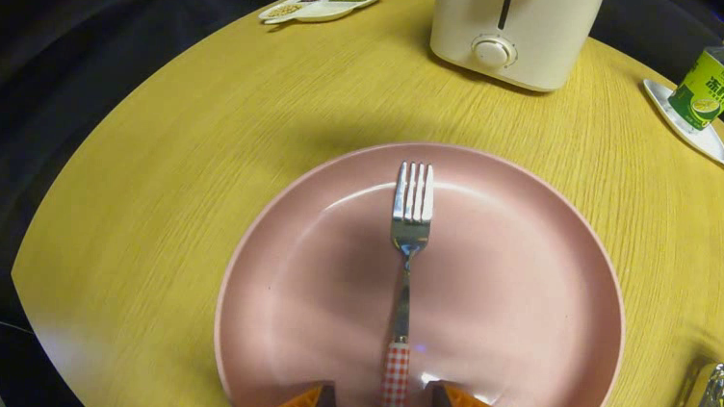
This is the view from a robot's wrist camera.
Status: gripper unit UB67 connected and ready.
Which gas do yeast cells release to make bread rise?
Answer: Carbon dioxide
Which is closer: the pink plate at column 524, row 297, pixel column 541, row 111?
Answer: pink plate at column 524, row 297
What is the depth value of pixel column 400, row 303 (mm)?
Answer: 143
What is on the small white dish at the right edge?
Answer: It is a green can-like container with a yellow fruit picture on it.
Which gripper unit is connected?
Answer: UB67
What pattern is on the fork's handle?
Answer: Red and white checks
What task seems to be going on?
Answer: The gripper seems to be picking up or placing a utensil on a plate.
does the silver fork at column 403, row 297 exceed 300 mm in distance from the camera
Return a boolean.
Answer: False
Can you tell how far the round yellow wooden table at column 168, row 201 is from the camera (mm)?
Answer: 207
